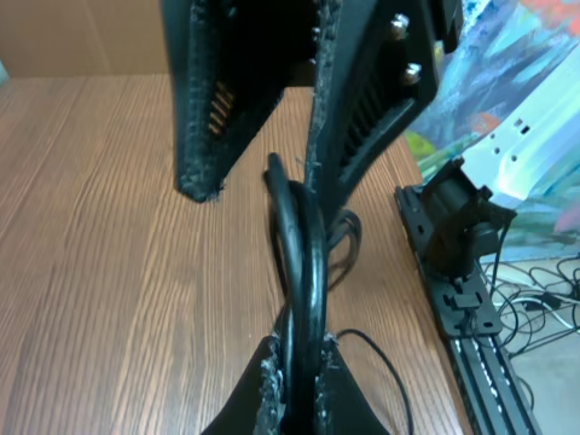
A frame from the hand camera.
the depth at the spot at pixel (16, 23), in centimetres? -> 78.2 cm
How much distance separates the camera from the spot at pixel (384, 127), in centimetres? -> 13.7 cm
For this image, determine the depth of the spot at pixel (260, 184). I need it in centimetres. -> 63.4 cm
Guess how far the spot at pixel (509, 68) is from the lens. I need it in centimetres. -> 91.8 cm
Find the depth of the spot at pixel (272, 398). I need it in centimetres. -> 6.5 cm
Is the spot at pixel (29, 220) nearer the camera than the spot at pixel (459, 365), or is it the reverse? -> the spot at pixel (459, 365)
